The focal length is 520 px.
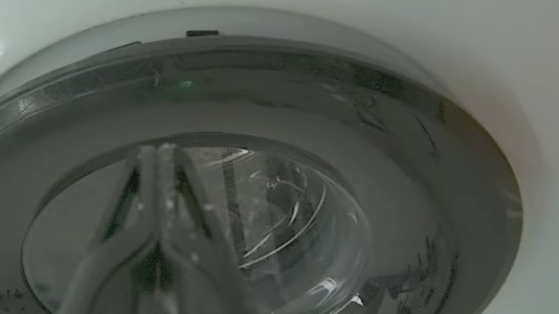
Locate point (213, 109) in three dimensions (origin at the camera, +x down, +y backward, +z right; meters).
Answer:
(-0.030, -0.318, -0.041)

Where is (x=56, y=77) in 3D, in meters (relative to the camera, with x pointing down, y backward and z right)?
(-0.045, -0.271, -0.125)

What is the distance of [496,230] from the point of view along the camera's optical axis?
43.7 centimetres

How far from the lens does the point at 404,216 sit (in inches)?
16.98

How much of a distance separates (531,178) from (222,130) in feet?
0.913

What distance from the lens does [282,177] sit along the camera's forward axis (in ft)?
1.612

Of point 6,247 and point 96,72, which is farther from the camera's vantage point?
point 6,247

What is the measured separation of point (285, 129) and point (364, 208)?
121 millimetres

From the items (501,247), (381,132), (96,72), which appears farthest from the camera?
(501,247)

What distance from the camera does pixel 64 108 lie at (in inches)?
11.09

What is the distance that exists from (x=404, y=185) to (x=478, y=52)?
0.102 meters

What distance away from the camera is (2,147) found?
11.59 inches

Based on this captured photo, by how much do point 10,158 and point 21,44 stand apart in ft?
0.247

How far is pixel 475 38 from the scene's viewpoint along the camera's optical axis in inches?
14.88

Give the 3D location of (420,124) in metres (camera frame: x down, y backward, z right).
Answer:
(-0.021, -0.346, 0.083)

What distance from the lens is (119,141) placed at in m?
0.330

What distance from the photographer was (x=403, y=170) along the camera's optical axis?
1.260ft

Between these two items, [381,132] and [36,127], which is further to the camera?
[381,132]

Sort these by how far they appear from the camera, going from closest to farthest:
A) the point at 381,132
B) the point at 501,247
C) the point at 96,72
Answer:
the point at 96,72 < the point at 381,132 < the point at 501,247

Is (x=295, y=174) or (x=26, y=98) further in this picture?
(x=295, y=174)

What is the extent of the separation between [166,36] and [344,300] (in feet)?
1.137

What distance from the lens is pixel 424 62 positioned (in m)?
0.381

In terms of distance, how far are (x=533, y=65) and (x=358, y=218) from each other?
166 mm
